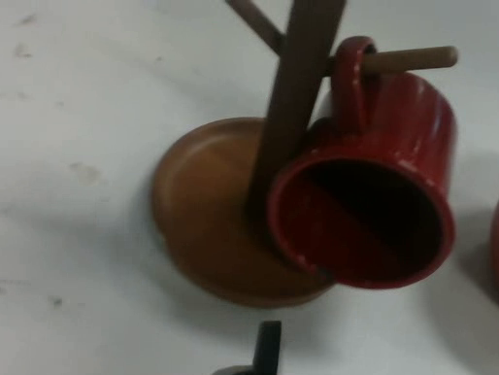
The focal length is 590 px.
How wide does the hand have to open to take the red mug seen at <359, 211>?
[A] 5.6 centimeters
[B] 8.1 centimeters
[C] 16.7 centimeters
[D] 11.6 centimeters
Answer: B
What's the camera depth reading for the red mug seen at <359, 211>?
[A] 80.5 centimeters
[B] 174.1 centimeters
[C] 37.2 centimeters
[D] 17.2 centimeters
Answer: C
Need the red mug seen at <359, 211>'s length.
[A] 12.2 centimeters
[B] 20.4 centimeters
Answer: A
